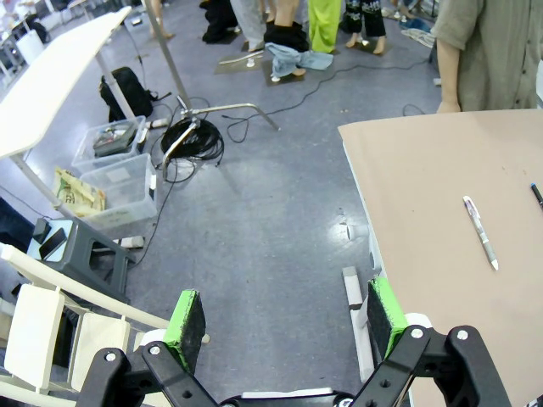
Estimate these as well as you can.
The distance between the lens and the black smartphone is 110.6 cm.
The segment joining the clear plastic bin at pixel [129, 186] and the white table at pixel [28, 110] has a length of 89.9 cm.
